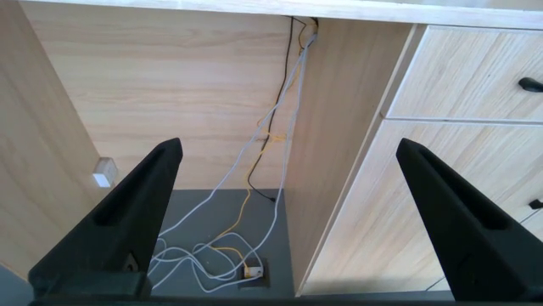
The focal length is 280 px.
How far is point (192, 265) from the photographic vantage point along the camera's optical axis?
106.4 centimetres

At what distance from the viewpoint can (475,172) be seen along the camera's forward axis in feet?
1.693

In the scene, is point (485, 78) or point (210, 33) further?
point (210, 33)

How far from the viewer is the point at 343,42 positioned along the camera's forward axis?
562mm

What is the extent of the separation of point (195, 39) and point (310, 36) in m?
0.318

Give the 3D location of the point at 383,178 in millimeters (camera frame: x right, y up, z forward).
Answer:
(199, -27, 513)

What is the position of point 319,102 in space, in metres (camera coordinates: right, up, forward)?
(0.121, 0.150, 0.721)

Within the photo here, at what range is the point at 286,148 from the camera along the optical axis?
1108 millimetres

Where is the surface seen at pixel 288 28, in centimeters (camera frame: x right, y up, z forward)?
(4.9, 36.5, 78.3)

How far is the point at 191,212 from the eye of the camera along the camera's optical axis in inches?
46.78

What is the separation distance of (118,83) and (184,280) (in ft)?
2.287

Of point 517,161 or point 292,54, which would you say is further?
point 292,54

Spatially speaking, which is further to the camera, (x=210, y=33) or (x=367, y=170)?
(x=210, y=33)

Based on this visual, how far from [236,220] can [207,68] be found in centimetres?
60.2

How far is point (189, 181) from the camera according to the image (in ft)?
4.015

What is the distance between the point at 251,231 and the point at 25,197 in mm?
706

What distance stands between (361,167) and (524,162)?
284 millimetres

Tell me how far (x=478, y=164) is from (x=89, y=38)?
3.145 feet

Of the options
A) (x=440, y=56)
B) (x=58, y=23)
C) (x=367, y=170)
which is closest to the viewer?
(x=440, y=56)

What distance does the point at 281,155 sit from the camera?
3.726ft

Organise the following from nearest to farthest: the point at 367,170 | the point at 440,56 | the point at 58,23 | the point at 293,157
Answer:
the point at 440,56, the point at 367,170, the point at 58,23, the point at 293,157

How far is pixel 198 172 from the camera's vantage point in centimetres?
118.6

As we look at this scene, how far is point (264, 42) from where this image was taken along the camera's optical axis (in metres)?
0.811
